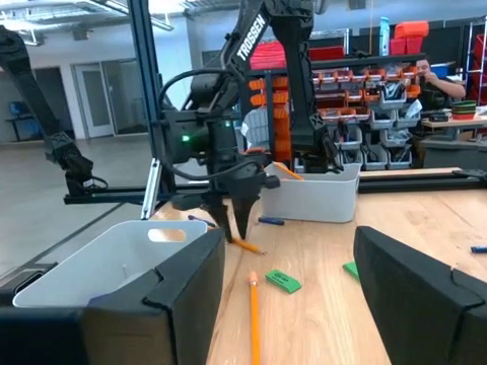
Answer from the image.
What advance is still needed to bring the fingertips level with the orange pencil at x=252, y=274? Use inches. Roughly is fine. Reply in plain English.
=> Around 11 inches to go.
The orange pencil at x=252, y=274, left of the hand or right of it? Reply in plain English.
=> It's left for the orange pencil at x=252, y=274.
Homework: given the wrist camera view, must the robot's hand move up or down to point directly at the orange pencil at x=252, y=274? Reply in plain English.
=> It has to go down to point at the orange pencil at x=252, y=274.
